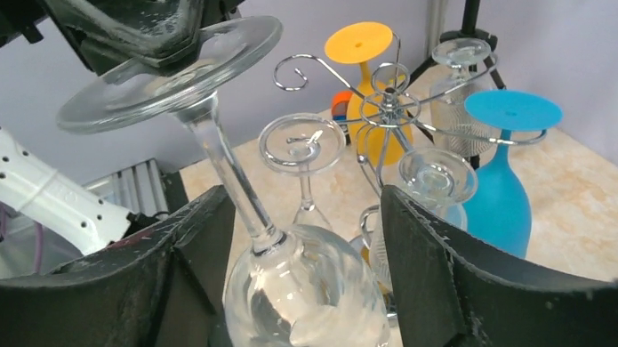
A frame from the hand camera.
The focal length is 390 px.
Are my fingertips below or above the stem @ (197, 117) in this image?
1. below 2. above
1.
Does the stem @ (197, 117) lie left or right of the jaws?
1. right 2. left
2.
